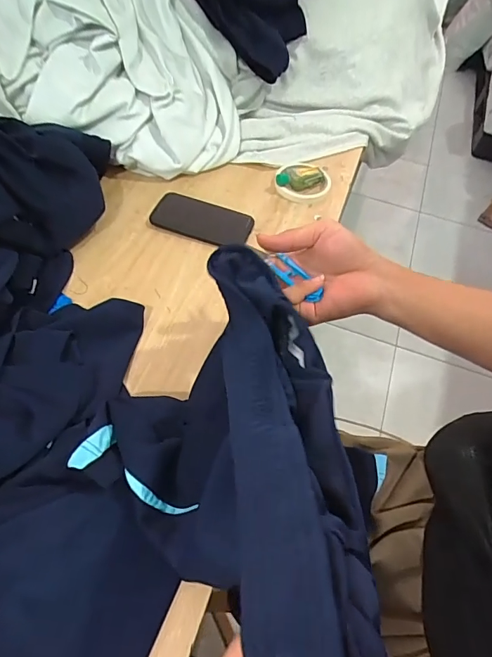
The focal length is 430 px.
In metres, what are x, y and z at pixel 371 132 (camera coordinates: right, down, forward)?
(0.252, -0.393, 0.861)

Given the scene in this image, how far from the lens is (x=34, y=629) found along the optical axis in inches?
13.82

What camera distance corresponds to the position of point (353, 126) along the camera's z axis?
0.844 meters

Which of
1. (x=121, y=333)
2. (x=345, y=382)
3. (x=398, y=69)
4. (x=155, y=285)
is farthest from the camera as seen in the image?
(x=345, y=382)

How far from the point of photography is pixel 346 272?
0.420 meters

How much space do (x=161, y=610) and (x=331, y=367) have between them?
1.063 m

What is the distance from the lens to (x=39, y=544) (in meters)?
0.375

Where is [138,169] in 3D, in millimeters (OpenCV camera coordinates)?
(-182, -268, 723)

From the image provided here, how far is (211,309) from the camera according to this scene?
0.580 meters

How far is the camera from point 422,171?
2.275 meters

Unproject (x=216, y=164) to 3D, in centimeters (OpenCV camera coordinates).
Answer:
(-5.1, -28.7, 74.9)

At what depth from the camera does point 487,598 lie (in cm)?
33.3

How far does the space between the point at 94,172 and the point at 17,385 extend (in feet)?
1.109

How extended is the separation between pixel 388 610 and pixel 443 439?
0.167 metres

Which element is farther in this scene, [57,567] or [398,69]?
[398,69]

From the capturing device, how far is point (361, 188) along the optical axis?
216.9 cm

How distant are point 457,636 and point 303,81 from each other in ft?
2.911

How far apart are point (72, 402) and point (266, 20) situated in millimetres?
715

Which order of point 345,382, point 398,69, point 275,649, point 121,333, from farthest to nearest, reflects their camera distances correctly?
1. point 345,382
2. point 398,69
3. point 121,333
4. point 275,649

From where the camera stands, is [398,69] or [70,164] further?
[398,69]

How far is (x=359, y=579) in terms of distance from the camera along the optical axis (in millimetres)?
256

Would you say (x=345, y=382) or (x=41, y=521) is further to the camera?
(x=345, y=382)

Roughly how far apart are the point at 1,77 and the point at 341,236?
60.9 centimetres
